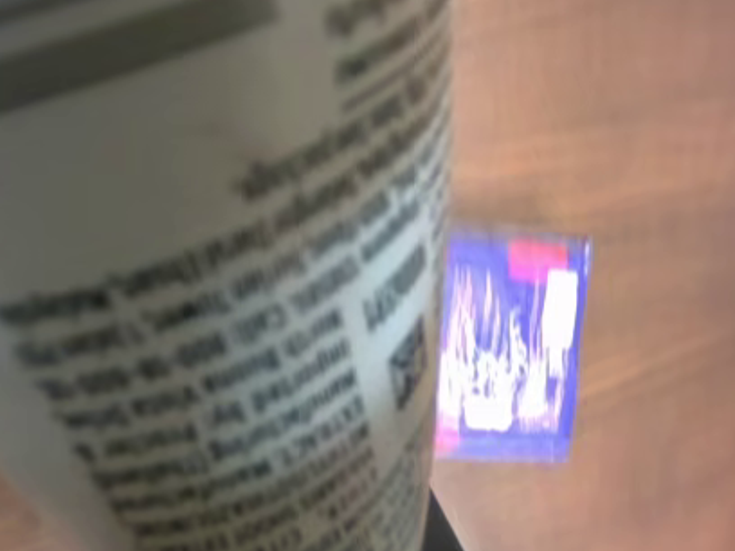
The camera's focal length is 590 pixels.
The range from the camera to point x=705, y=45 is 431mm.
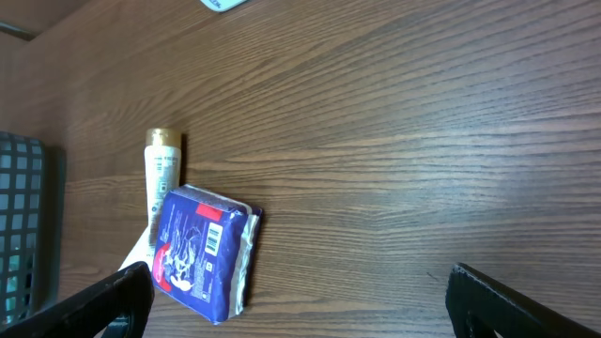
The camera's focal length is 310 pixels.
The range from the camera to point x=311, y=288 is 330mm.
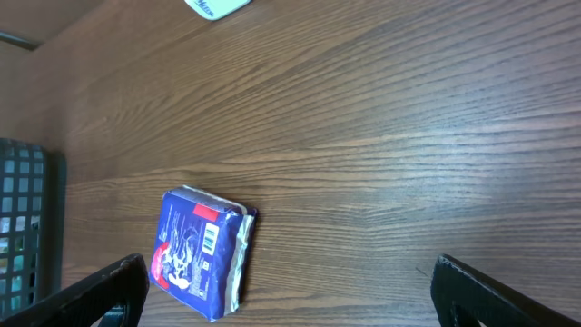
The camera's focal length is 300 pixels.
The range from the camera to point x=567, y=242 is 223mm.
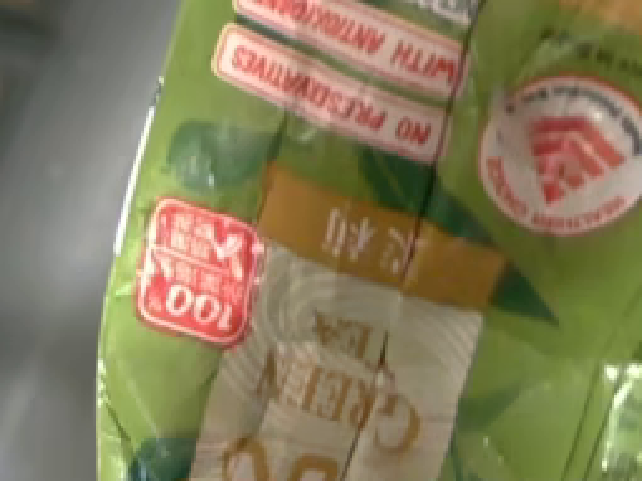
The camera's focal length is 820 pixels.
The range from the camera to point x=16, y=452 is 150mm.
